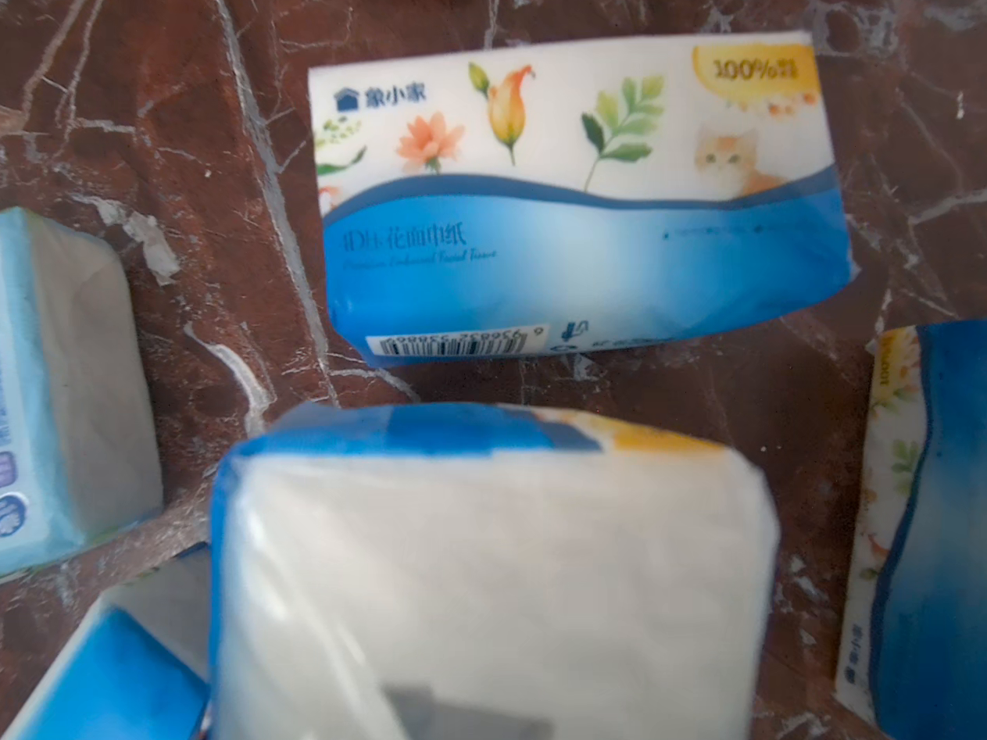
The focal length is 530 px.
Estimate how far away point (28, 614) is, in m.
0.199
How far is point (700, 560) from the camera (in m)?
0.058
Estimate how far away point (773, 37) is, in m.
0.137
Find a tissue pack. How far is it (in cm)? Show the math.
Pixel: (488, 592)
Opposite edges: (212, 602), (769, 602)
Apparent size = 769 - 212 = 557 px
Physical size: about 6.2 cm
Distance from the camera = focal length * physical size / apparent size = 530 * 6.2 / 557 = 5.9 cm
